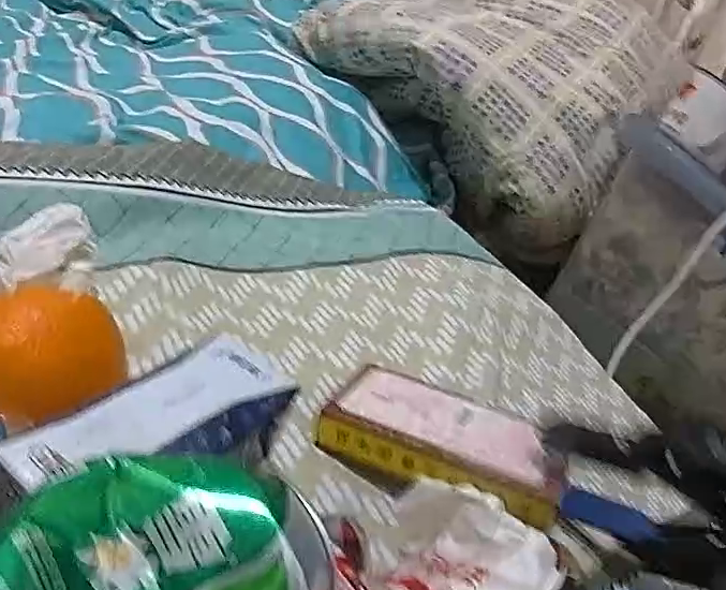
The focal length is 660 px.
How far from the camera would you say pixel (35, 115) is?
20.4 inches.
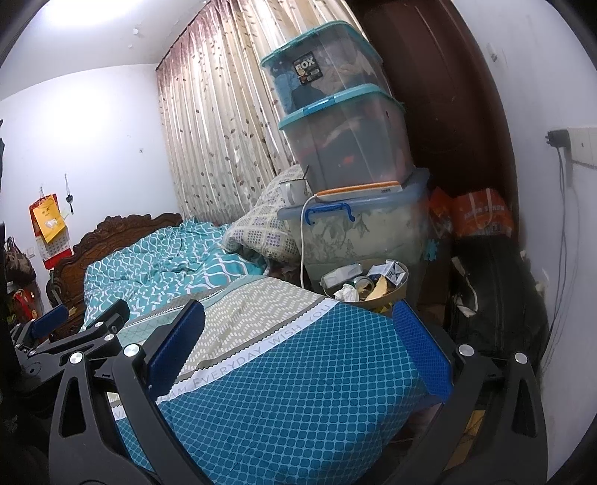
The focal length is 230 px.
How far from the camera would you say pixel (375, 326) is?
13.7 inches.
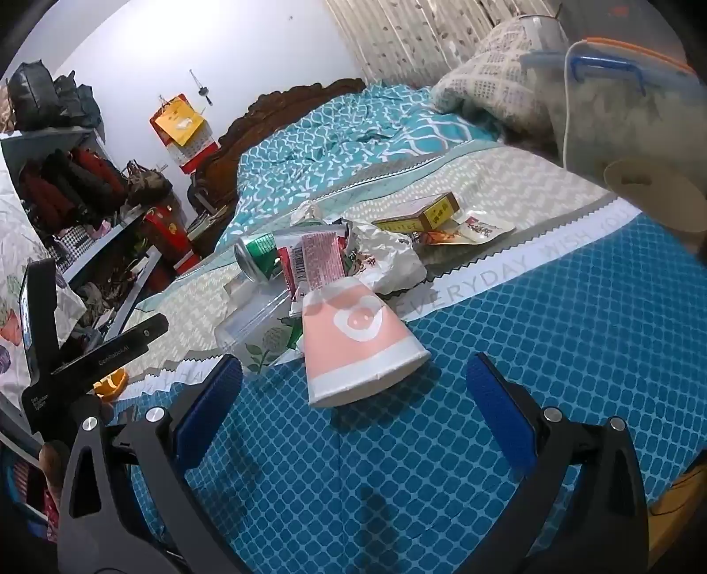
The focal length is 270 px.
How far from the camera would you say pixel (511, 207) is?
11.8 inches.
